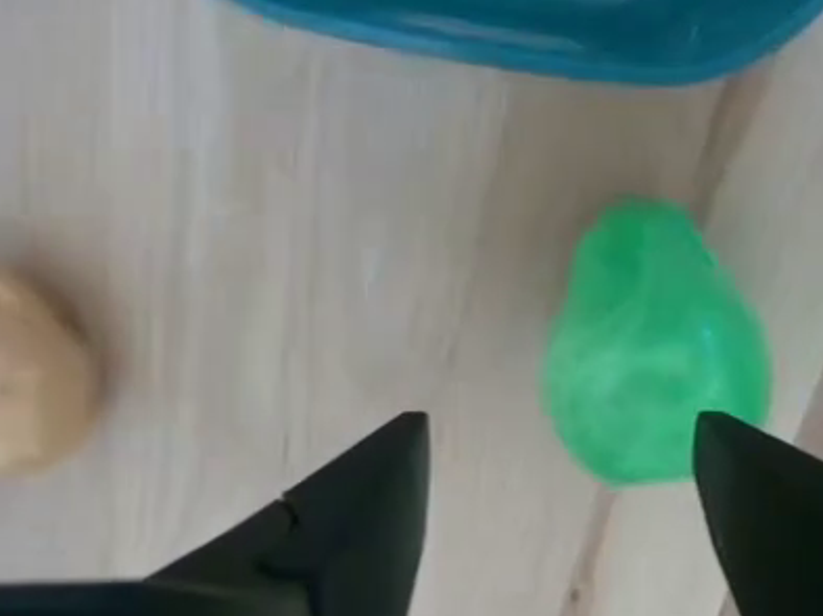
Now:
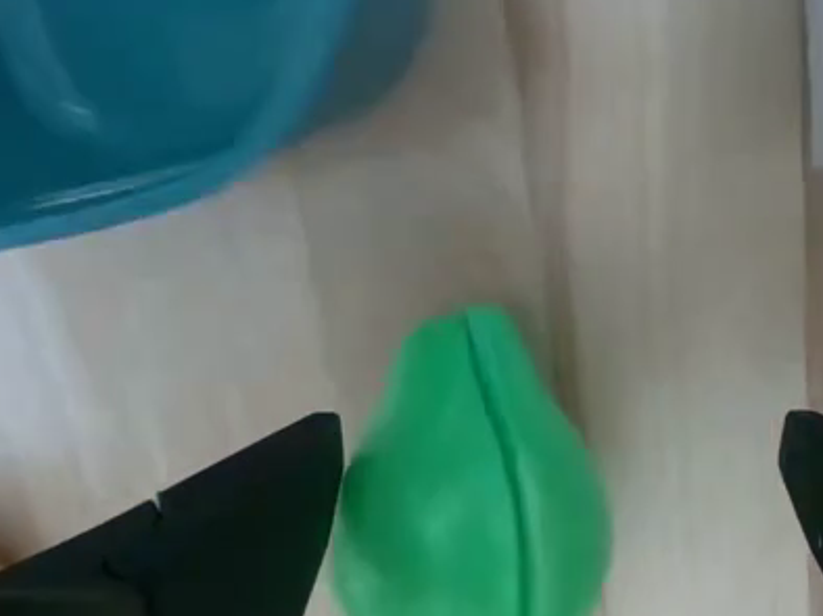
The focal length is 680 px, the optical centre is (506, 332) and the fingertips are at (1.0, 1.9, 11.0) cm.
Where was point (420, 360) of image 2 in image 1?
[610, 243]
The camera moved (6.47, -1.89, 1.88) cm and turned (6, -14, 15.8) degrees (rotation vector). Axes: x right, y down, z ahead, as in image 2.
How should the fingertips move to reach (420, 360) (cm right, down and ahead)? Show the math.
In image 1: (610, 243)
Lens distortion: small
Corrected for the turn = (610, 243) rotated by (-6, 14, -15.8) degrees = (765, 261)
Parallax in x = 765 - 420 = 345 px
Pixels from centre = 765 - 506 = 259 px
Depth = (focal length * move right - pixels from centre * move ahead) / parallax = (680 * 6.47 - 259 * 1.88) / 345 = (4399.6 - 486.92) / 345 = 3912.68 / 345 = 11.3 cm
Right of the camera = (x - centre x) * depth / focal length = (420 - 506) * 11.3 / 680 = -1.4 cm
Down from the camera = (y - centre y) * depth / focal length = (360 - 332) * 11.3 / 680 = 0.5 cm
Offset = (right, down, depth) - fingertips = (-1.4, 0.5, 11.3) - (1.0, 1.9, 11.0) = (-2.4, -1.4, 0.3) cm
Is that point where the fingertips would close? maybe
